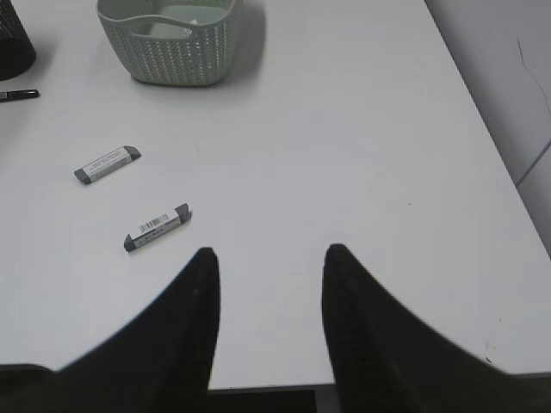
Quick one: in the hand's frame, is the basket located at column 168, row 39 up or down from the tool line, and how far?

up: 34 millimeters

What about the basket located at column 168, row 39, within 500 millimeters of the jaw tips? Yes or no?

yes

